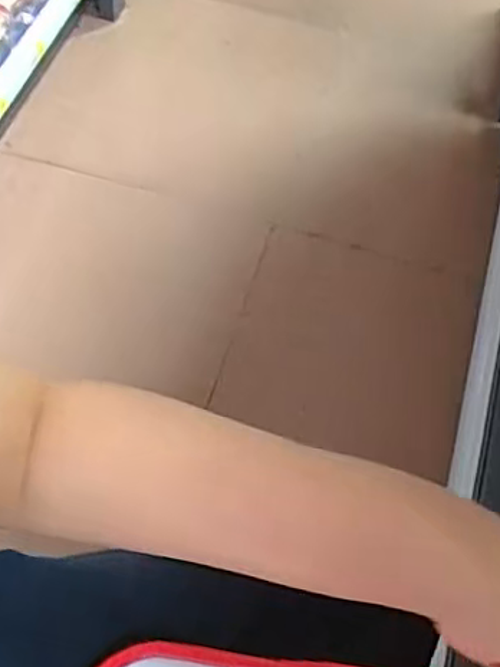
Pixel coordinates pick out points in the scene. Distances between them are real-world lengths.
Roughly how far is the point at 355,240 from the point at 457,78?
41.6 cm

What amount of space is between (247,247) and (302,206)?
113 millimetres

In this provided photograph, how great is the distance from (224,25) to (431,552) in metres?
1.462

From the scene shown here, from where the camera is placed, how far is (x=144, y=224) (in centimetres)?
132.0

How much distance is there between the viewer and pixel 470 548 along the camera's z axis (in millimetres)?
264

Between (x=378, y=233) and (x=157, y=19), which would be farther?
(x=157, y=19)

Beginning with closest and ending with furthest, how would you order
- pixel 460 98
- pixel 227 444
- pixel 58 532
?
pixel 227 444 → pixel 58 532 → pixel 460 98

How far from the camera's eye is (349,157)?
1.375 metres

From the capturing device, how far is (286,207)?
4.294ft

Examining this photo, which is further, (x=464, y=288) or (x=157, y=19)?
(x=157, y=19)

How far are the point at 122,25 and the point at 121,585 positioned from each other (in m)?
1.360

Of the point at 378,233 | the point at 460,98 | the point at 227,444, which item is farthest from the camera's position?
the point at 460,98

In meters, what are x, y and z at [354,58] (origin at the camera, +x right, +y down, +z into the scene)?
(0.193, -0.510, 1.510)

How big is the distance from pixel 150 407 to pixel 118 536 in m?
0.059

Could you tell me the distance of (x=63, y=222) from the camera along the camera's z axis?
1.331 metres

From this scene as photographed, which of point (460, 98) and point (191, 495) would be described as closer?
point (191, 495)

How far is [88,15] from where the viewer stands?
151.2 cm

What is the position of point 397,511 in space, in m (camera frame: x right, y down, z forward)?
(0.050, 0.061, 0.276)

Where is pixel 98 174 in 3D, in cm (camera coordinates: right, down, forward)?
(-24.8, -25.9, 132.0)

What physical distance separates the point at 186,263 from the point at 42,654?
0.950 metres

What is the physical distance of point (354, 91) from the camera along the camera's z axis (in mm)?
1461

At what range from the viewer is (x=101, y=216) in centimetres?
133.0

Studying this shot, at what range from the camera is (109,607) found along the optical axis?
0.423 m
